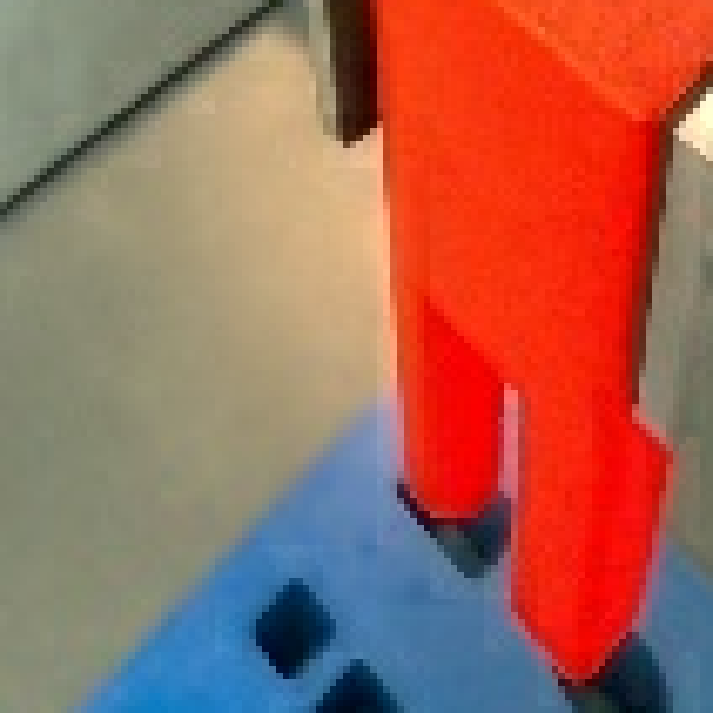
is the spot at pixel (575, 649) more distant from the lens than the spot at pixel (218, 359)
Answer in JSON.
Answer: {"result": false}
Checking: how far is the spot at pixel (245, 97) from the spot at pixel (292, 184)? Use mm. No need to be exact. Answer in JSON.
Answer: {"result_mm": 54}
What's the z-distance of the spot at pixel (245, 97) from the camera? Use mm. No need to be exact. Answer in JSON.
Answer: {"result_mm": 551}
